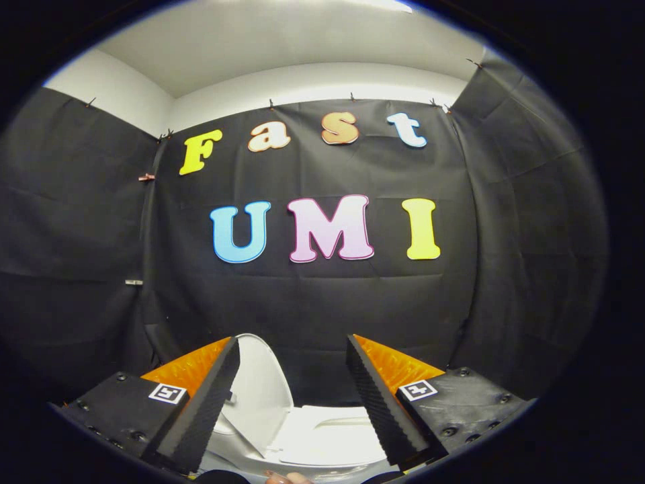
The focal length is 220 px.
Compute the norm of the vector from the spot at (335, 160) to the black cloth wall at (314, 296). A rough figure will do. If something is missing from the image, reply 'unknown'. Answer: 784 millimetres.
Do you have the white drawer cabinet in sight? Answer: No.
